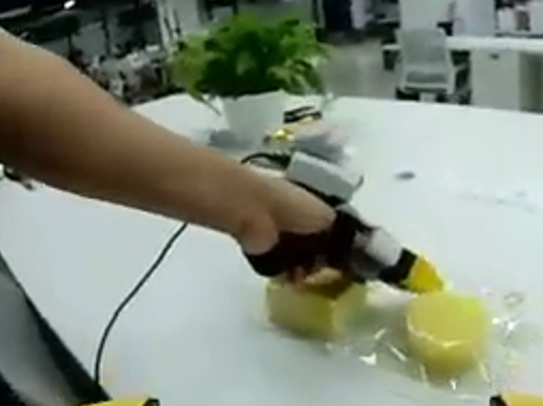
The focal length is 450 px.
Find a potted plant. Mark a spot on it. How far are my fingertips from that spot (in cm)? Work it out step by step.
Where the fingertips would meet: pixel (359, 388), depth ≈ 12.8 cm
Potted plant: pixel (255, 60), depth ≈ 95.8 cm
Forward = object depth - fingertip depth = 95.8 - 12.8 = 83.0 cm
Right of the fingertips ≈ -15.9 cm
Down from the fingertips ≈ -37.3 cm
Straight-line distance = √(forward² + right² + down²) = √(83.0² + (-15.9)² + (-37.3)²) = 92.4 cm
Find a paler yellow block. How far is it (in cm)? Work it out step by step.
Position in the image: (315, 308)
Edge pixels: (268, 305), (362, 305)
Apparent size = 362 - 268 = 94 px
True size ≈ 9.6 cm
Distance from the camera = focal length · true size / apparent size = 450 · 9.6 / 94 = 46.0 cm
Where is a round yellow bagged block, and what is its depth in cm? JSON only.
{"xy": [450, 323], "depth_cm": 36.3}
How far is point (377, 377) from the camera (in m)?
0.371
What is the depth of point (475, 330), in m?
0.353
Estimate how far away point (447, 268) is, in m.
0.513
